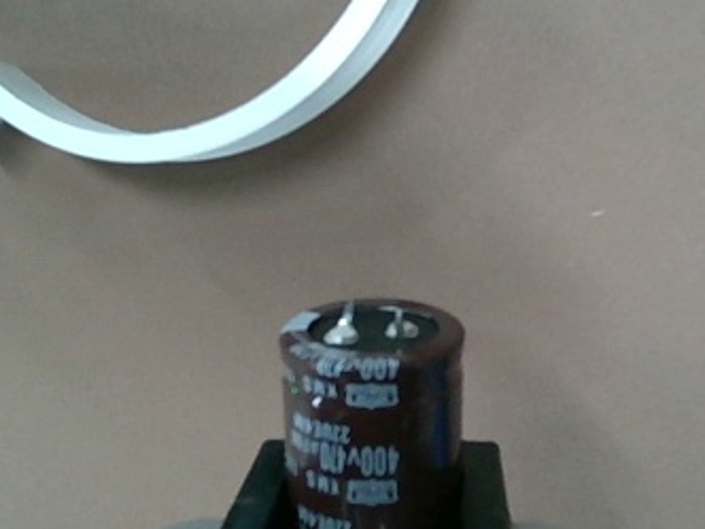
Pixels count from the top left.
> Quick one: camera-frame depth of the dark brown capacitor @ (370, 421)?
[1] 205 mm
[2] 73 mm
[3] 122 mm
3
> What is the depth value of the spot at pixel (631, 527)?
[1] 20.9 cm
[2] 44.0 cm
1
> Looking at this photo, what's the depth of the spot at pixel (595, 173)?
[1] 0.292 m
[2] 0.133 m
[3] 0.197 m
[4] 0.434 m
3
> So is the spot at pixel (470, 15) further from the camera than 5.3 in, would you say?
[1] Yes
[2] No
1
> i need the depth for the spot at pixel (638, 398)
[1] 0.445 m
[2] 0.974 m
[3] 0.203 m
3
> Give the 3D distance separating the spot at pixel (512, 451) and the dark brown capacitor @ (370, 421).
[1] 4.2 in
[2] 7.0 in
1
